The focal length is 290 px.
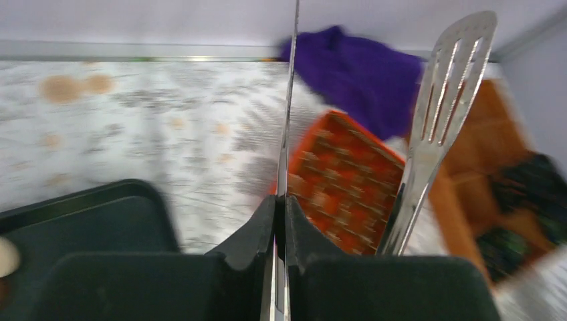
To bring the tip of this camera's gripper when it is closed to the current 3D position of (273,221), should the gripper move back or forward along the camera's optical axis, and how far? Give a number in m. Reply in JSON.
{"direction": "back", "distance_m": 0.041}

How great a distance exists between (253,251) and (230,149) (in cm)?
32.4

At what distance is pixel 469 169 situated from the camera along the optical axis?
498mm

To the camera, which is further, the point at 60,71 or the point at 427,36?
the point at 427,36

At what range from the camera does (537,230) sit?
19.52 inches

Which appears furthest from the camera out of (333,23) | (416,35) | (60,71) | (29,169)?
(416,35)

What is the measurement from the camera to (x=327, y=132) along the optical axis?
40.9 centimetres

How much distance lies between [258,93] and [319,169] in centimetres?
15.0

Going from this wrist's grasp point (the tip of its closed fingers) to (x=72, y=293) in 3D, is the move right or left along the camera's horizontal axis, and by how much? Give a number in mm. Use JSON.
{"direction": "left", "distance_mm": 21}

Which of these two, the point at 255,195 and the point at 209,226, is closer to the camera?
the point at 209,226

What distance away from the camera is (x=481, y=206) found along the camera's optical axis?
0.489 m

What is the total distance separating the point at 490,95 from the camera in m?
0.592

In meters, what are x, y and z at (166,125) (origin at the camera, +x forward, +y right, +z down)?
(0.374, -0.154, -0.050)

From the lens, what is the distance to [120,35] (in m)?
0.375

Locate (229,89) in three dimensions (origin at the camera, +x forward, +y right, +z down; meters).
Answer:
(0.421, -0.081, -0.108)

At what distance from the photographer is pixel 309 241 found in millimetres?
87

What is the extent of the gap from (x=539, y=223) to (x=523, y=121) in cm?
33.4

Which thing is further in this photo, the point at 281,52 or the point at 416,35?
the point at 416,35

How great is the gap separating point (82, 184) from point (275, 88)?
28.7 centimetres

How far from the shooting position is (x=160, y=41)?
1.319 ft

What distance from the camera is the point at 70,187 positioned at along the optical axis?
12.42 inches

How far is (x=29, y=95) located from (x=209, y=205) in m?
0.242

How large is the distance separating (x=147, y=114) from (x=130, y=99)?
2.8 centimetres

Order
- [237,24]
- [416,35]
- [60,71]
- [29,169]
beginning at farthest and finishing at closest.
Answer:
[416,35] > [237,24] > [60,71] > [29,169]

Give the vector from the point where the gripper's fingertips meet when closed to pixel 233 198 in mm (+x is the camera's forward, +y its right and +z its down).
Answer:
(226, -65, 27)

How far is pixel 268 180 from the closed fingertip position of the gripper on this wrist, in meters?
0.252

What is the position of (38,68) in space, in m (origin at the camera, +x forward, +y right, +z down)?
(0.341, -0.296, -0.114)
